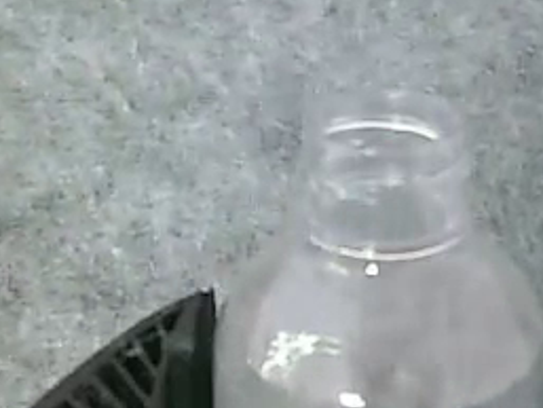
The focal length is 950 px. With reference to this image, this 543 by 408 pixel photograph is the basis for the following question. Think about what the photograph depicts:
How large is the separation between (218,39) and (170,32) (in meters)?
0.011

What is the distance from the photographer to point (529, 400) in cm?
13.5

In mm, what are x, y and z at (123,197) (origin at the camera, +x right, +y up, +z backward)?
(-32, 1, -210)

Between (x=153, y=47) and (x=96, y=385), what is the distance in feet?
0.406

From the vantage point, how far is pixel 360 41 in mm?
221

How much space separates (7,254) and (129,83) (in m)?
0.047

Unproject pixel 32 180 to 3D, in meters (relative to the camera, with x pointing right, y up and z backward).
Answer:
(-0.052, 0.005, -0.212)

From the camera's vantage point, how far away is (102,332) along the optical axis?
20.0cm

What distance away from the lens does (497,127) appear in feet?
0.698

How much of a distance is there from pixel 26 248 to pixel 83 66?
0.044 meters

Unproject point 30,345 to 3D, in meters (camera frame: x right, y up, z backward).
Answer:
(-0.049, -0.029, -0.200)

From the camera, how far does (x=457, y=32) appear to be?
0.726 feet

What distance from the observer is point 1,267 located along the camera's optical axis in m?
0.206

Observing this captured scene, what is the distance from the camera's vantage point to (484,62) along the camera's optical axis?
0.717 feet

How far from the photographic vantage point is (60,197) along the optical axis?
0.690ft

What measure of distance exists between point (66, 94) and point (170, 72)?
0.078ft

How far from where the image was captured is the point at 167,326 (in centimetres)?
12.8
